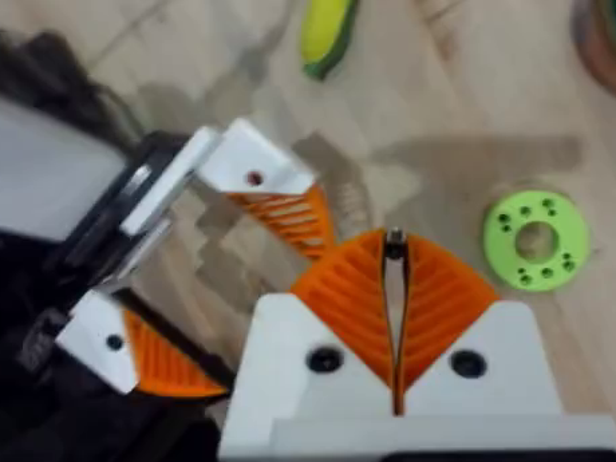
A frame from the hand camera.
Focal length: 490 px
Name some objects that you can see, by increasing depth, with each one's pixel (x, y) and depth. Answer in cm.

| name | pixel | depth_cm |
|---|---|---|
| yellow green toy banana | [327, 30] | 39.3 |
| green plastic ring | [506, 218] | 42.4 |

